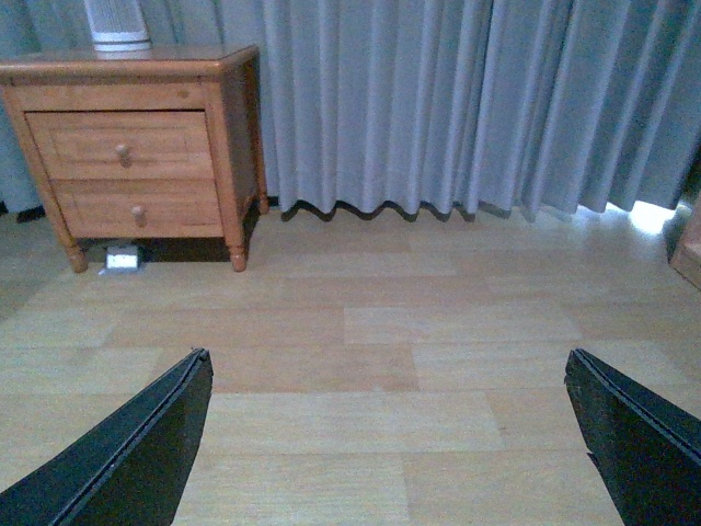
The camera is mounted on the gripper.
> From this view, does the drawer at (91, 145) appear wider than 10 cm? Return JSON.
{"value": true}
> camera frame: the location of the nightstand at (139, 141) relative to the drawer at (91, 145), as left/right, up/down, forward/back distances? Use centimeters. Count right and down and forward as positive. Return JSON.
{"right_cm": 10.5, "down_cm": -0.6, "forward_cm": -0.2}
